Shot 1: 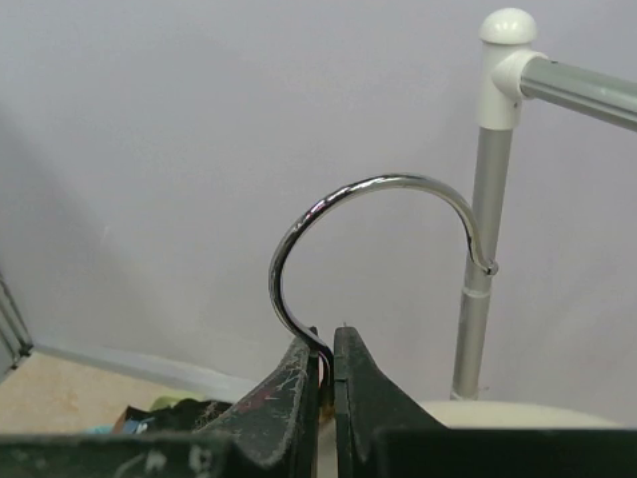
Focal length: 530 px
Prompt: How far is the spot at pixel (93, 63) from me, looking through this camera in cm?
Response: 56.8 cm.

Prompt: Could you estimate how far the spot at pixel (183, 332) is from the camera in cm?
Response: 78.3 cm.

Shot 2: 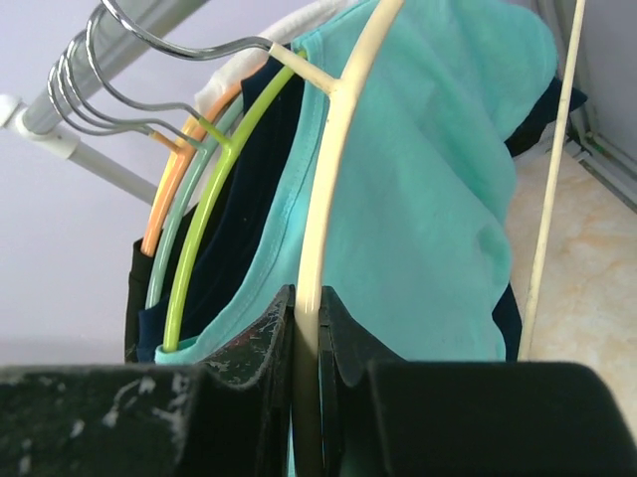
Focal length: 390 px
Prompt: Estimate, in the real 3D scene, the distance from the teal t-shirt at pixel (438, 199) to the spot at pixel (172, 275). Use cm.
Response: 21.2 cm.

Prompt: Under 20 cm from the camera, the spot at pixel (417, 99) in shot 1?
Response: No.

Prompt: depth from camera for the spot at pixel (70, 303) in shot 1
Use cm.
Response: 83.1 cm.

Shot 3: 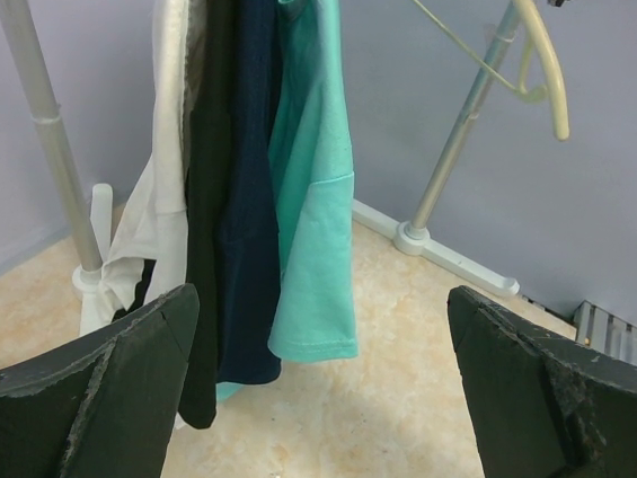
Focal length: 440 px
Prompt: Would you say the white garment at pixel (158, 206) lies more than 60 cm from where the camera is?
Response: No.

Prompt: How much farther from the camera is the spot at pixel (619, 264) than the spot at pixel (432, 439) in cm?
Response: 13.7 cm.

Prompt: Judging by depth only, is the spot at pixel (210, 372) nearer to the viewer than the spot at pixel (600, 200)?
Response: Yes.

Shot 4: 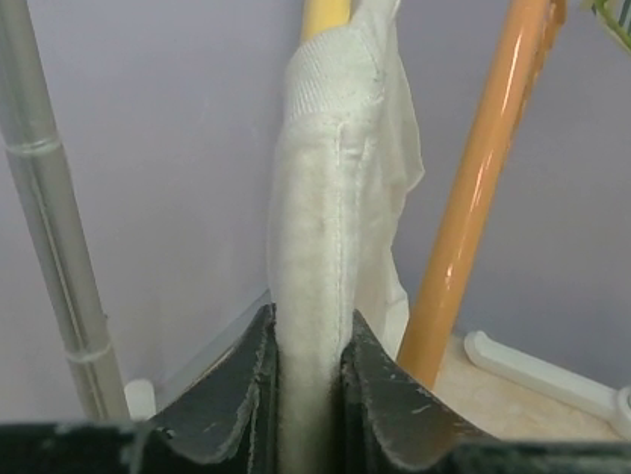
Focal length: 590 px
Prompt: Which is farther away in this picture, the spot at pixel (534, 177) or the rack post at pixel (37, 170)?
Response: The spot at pixel (534, 177).

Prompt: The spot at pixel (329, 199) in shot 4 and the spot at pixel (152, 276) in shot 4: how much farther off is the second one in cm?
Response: 43.6 cm.

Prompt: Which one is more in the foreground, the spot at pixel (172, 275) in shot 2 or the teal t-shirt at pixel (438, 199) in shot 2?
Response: The spot at pixel (172, 275) in shot 2.

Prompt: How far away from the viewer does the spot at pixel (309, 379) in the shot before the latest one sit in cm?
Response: 54.9 cm.

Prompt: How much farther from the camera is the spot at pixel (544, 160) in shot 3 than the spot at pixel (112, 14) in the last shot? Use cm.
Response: 19.6 cm.

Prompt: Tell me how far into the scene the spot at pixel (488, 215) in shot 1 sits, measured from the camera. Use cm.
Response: 34.4 cm.

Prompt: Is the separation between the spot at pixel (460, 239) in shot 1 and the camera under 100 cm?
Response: Yes.

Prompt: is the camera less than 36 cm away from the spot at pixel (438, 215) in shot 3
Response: No.

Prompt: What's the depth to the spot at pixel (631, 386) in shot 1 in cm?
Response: 55.9 cm.

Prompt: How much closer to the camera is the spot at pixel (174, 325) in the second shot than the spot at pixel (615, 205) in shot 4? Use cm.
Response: 36.7 cm.

